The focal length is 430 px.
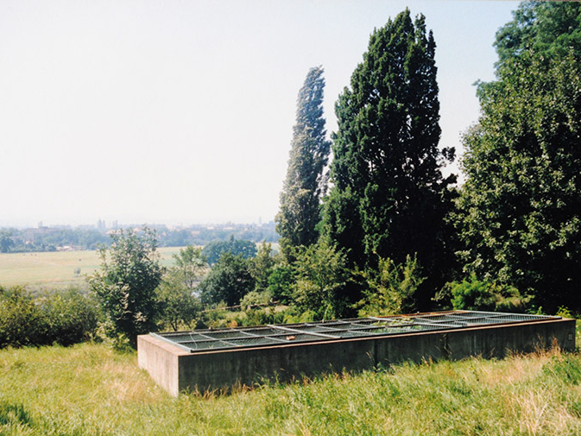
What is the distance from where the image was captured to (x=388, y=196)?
79.8 feet

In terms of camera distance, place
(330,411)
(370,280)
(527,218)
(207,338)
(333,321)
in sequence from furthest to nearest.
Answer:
1. (370,280)
2. (527,218)
3. (333,321)
4. (207,338)
5. (330,411)

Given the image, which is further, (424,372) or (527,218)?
(527,218)

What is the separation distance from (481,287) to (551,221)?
500 centimetres

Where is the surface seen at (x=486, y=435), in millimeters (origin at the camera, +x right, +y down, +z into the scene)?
(2176, 2418, 4874)

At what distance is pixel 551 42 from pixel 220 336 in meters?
23.2

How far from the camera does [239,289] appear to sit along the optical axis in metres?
47.8

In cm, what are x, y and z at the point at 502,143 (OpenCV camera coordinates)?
(956, -336, 1987)

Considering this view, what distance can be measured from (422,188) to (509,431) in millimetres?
20386

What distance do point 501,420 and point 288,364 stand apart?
17.0ft

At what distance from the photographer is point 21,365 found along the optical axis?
536 inches

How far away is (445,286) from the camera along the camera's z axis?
2262cm

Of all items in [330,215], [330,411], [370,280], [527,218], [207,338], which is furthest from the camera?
[330,215]

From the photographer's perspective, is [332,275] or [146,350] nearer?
[146,350]

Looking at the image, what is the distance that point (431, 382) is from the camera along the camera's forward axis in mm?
7133

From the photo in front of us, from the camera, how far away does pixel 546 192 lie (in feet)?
57.9

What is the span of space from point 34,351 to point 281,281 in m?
20.4

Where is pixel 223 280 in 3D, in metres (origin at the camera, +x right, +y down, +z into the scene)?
(-7.47, 6.89, 47.74)

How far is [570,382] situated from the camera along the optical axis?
650 cm

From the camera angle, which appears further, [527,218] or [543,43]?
[543,43]

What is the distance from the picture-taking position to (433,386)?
6.67 m

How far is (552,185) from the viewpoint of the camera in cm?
1755

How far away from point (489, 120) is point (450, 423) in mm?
18853
